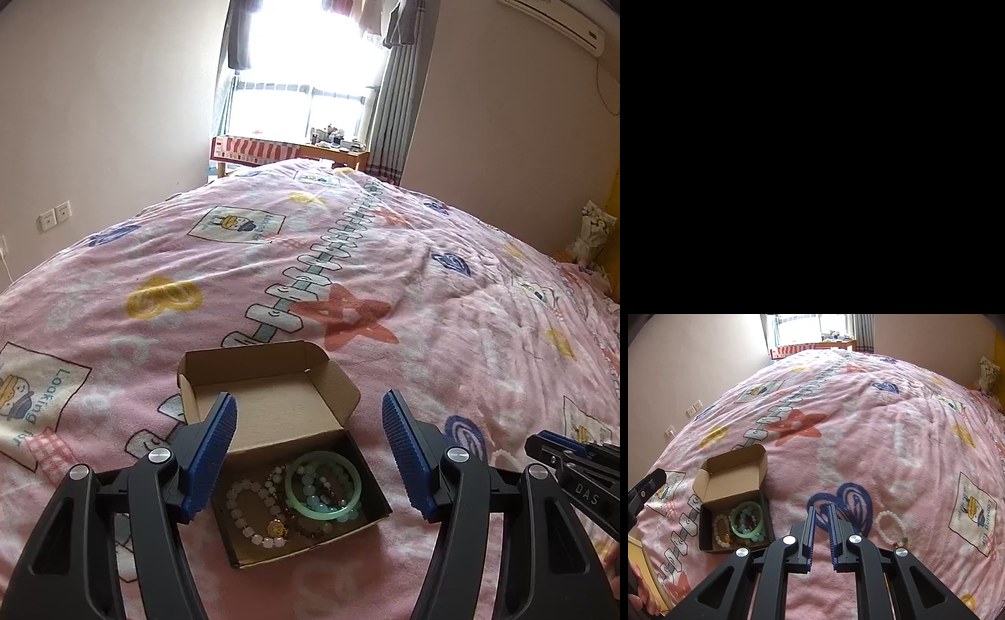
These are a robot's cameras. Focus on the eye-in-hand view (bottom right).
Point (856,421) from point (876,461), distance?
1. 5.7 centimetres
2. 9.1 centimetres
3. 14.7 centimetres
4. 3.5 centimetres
3.

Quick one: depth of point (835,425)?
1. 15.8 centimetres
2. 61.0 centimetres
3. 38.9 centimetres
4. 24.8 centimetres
3.

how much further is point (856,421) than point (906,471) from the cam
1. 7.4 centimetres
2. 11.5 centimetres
2.

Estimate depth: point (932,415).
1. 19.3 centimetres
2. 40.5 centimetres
2.

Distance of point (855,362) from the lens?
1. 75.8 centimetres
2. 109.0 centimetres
1.

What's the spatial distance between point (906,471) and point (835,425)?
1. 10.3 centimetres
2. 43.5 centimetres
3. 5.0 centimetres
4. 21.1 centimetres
4.

